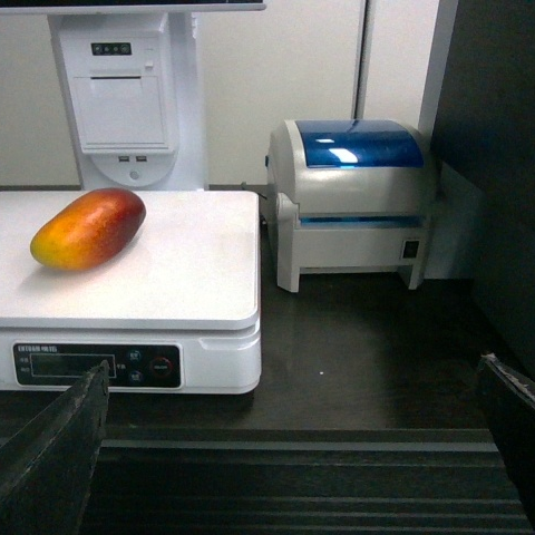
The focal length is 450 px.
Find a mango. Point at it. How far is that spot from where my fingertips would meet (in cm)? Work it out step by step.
Where the fingertips would meet: at (286, 380), depth ≈ 10.1 cm
Mango: at (89, 229), depth ≈ 38.3 cm
Ahead = object depth - fingertip depth = 38.3 - 10.1 = 28.2 cm
Right of the fingertips ≈ -14.2 cm
Down from the fingertips ≈ -6.4 cm
Total distance = √(ahead² + right² + down²) = √(28.2² + (-14.2)² + (-6.4)²) = 32.2 cm
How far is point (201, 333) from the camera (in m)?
0.35
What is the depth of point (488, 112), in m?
0.36
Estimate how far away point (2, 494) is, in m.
0.07
